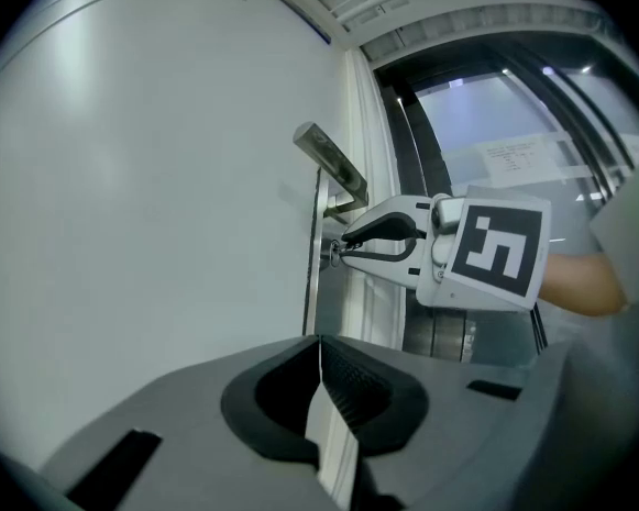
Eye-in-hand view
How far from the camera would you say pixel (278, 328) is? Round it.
6 inches

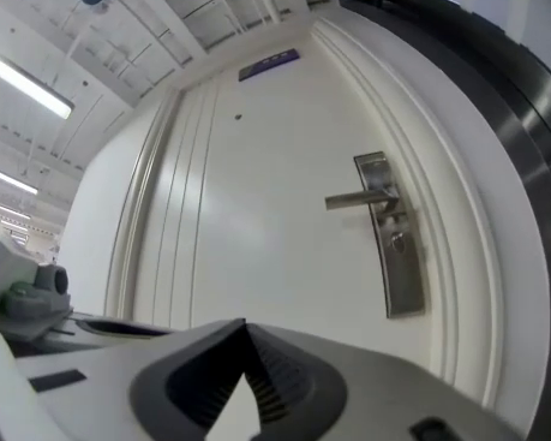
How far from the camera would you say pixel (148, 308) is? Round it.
17 inches

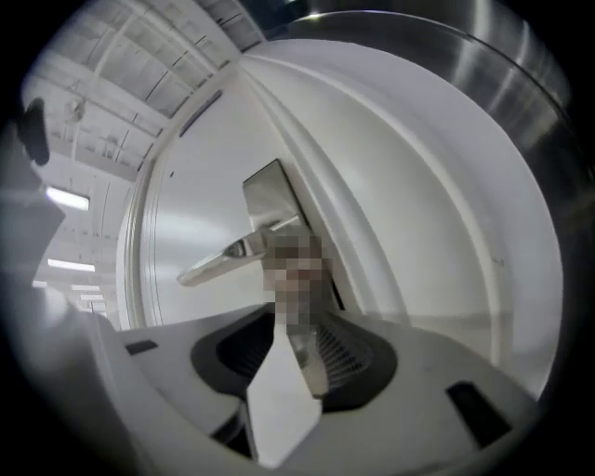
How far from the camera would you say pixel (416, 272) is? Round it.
3 inches

